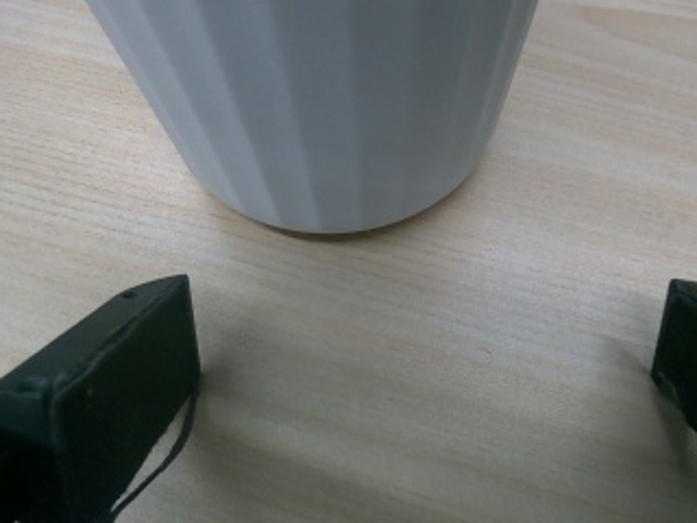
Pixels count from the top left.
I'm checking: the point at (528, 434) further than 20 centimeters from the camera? No.
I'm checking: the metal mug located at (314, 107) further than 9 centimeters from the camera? No.
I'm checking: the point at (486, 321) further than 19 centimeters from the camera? No.
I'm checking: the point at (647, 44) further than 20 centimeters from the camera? No.
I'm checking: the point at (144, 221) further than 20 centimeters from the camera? No.
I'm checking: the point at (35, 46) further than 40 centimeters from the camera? No.
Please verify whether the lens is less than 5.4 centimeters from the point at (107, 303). No.
